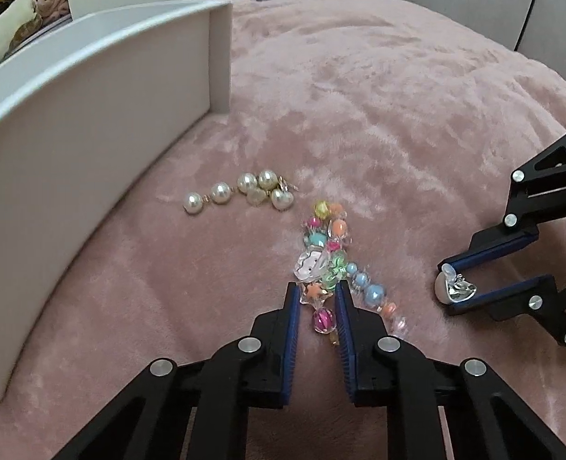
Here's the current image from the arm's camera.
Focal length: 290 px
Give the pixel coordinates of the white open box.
<76, 123>
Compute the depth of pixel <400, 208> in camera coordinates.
Pixel <400, 208> sits about 16.5 cm away.
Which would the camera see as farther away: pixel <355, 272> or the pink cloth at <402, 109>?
The pink cloth at <402, 109>.
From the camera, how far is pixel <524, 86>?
The camera is 25.5 cm from pixel <524, 86>.
